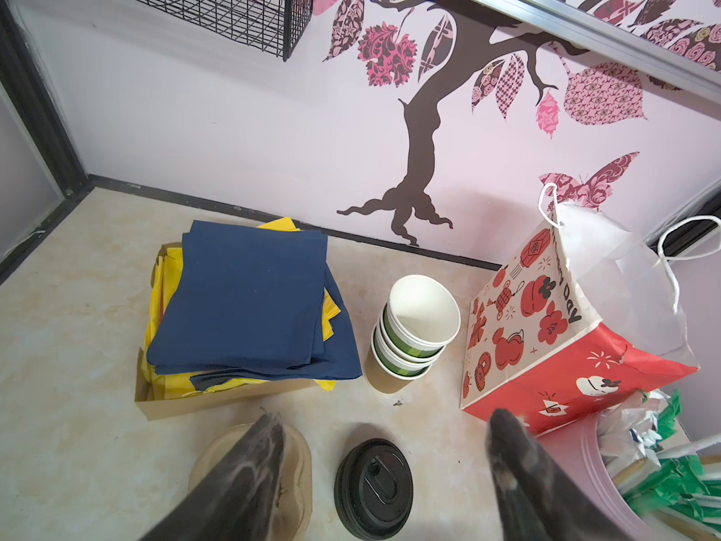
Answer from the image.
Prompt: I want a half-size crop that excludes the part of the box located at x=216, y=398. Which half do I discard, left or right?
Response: Left.

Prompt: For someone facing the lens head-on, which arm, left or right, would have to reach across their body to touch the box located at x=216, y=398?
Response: Left.

